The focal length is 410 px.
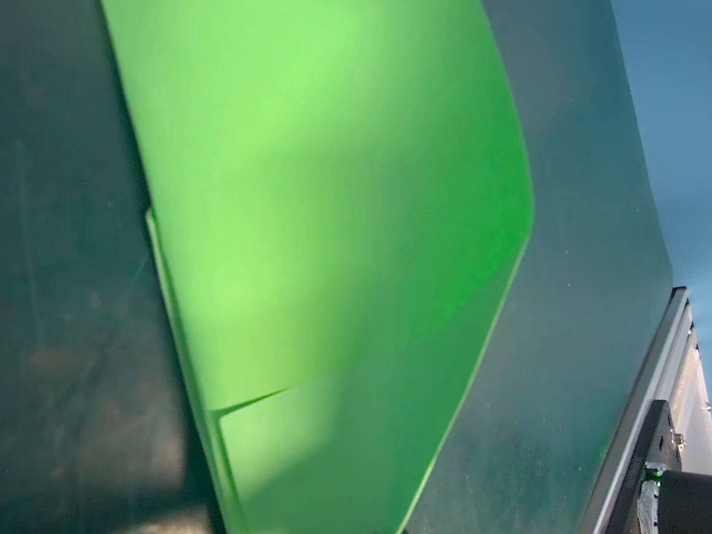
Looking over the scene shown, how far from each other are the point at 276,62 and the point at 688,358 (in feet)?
1.588

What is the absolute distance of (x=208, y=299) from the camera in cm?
9.9

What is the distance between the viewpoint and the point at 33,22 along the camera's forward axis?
89mm

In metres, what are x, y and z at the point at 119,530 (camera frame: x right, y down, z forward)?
(-0.048, 0.050, 0.086)

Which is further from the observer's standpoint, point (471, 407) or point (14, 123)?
point (471, 407)

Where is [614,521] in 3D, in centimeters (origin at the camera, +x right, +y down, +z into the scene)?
(15.7, 14.5, 23.0)

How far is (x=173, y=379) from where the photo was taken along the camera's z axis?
3.74 inches

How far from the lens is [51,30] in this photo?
3.56 inches

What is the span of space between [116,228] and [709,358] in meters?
0.583

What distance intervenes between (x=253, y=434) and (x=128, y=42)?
0.287 ft

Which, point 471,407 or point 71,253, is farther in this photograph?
point 471,407

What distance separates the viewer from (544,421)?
0.199 metres

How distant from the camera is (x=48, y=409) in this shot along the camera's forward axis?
8.2 centimetres

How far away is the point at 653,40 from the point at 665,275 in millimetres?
204

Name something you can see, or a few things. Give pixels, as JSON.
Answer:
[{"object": "paper plane", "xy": [313, 194]}]

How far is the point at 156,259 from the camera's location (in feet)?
0.312

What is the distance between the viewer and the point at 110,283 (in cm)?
9.0

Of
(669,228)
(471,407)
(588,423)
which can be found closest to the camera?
(471,407)
